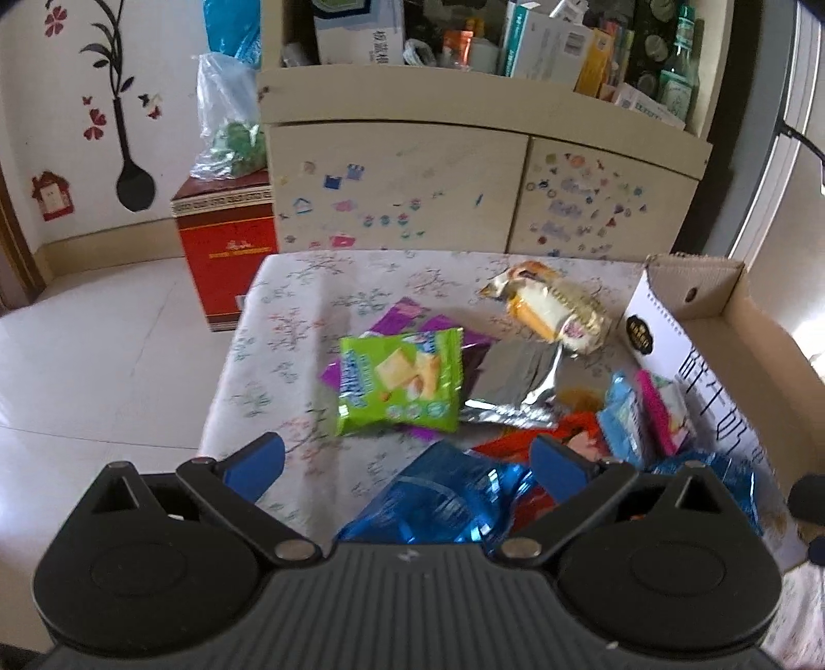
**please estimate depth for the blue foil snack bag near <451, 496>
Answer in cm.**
Roughly 16.4 cm from the viewpoint.

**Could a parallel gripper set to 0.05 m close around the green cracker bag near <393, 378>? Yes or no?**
no

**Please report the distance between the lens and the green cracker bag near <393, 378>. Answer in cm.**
Depth: 24.7 cm.

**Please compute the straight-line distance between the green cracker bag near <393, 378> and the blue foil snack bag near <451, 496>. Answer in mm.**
Close to 100 mm.

